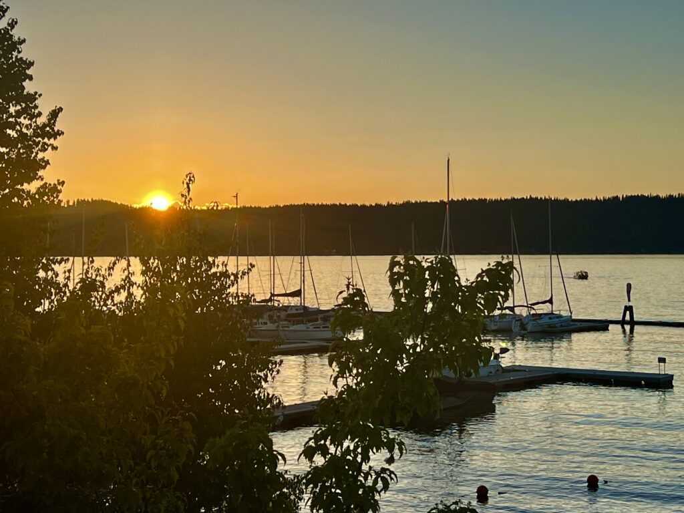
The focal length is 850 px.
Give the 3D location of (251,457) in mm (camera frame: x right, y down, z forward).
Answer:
(-1017, 2262, 9539)

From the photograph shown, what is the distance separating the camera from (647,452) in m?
41.2

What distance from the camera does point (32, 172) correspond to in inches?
664

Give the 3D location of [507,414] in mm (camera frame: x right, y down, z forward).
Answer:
(9995, 9551, 51344)

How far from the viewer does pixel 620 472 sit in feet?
123

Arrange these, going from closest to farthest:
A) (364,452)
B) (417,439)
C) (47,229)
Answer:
(364,452), (47,229), (417,439)

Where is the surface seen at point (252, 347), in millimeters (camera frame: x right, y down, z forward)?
(-1954, 1983, 18469)

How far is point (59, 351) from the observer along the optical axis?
10578 mm

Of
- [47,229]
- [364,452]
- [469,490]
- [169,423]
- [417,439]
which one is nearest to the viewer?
[364,452]

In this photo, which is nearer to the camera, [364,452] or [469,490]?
[364,452]

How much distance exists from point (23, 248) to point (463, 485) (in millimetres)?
24710

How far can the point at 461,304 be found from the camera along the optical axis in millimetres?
9867

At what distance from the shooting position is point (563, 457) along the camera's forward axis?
133ft

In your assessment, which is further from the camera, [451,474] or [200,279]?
[451,474]

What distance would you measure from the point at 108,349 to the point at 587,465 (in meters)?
32.5

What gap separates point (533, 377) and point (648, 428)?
15.2 m

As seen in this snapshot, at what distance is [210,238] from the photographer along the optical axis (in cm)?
2034

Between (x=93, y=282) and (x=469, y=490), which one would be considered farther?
(x=469, y=490)

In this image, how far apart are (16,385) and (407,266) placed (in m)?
4.74

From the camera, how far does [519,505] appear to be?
32719mm

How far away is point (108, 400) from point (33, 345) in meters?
1.66

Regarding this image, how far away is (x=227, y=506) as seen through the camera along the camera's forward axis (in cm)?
1424

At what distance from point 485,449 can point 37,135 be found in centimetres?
3112
